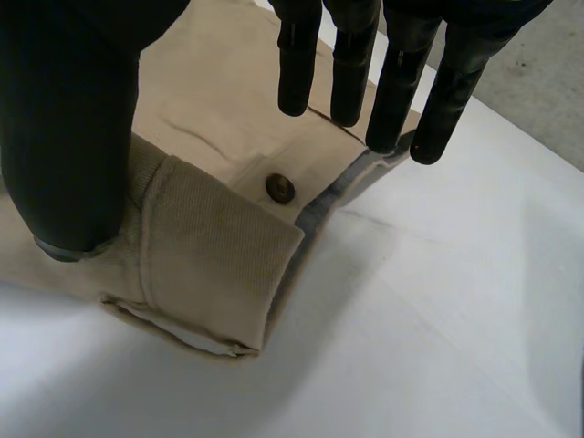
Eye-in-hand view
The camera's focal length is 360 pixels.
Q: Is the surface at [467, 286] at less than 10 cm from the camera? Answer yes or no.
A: No
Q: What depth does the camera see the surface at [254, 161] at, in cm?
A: Roughly 22.8 cm.
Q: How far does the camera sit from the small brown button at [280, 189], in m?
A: Approximately 0.209 m.
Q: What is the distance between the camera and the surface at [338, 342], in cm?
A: That's 17.3 cm.
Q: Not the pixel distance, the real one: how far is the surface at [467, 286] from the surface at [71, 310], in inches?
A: 9.1 in
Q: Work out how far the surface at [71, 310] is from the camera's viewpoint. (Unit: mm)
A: Its depth is about 137 mm.
